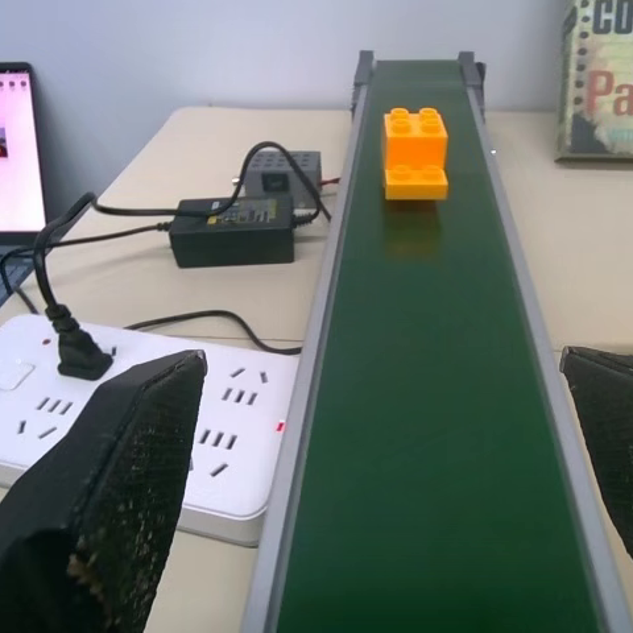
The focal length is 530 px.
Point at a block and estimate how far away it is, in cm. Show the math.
Location: (405, 183)
Opposite edges: (385, 182), (447, 182)
Size in pixels = 447 − 385 = 62 px
Real size ≈ 3.4 cm
Distance = focal length × real size ÷ size in pixels = 530 × 3.4 ÷ 62 = 29.1 cm
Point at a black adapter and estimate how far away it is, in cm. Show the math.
Location: (253, 234)
Opposite edges: (169, 234), (293, 228)
Size in pixels = √((293 − 169)² + (234 − 228)²) = 124 px
Real size ≈ 8.7 cm
Distance = focal length × real size ÷ size in pixels = 530 × 8.7 ÷ 124 = 37.2 cm
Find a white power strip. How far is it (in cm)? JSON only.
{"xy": [4, 405], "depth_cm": 25.5}
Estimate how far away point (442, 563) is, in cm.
14.5
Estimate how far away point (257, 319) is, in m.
0.34
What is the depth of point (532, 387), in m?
0.19
